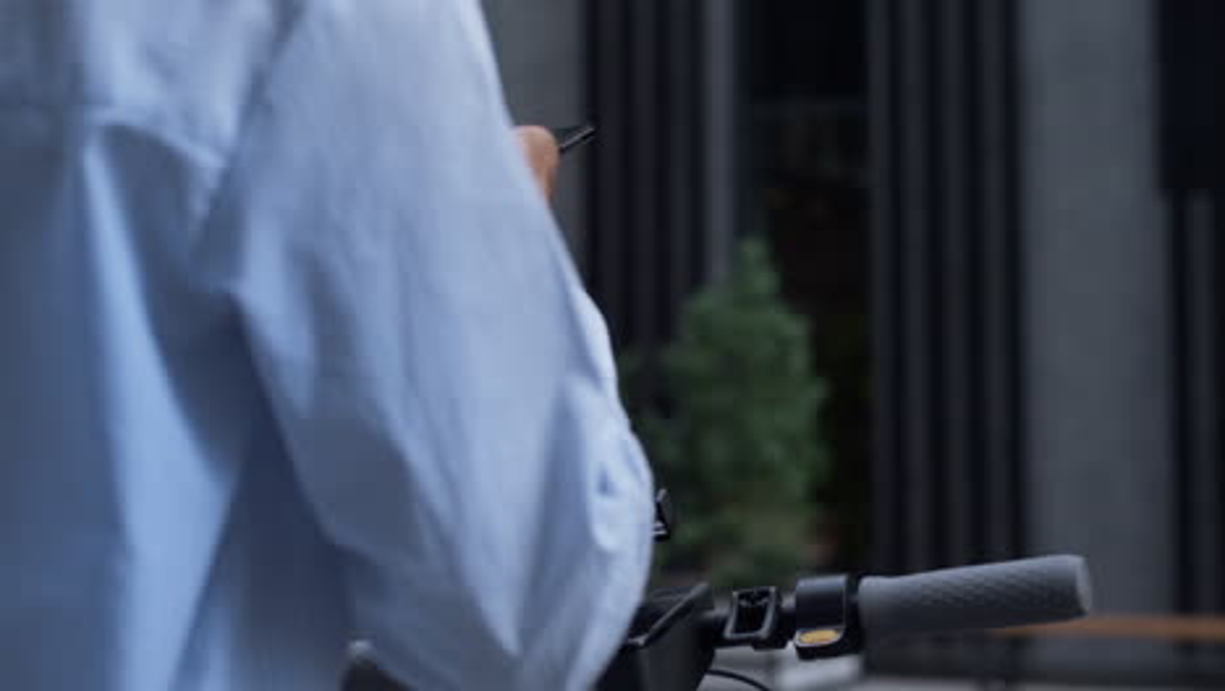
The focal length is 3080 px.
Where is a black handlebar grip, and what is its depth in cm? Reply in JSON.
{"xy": [975, 598], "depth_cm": 170.8}
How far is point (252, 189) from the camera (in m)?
1.39
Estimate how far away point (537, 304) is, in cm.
141.1
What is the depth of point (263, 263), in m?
1.39
